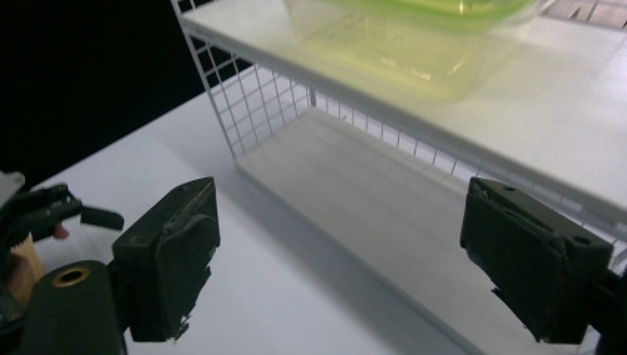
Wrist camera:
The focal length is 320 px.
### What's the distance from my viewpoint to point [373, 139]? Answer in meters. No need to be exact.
0.42 meters

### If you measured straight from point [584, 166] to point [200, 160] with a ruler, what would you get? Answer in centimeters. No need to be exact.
42 centimeters

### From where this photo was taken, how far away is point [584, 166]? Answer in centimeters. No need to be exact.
13 centimeters

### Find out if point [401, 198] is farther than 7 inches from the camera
Yes

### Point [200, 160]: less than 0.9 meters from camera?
Yes

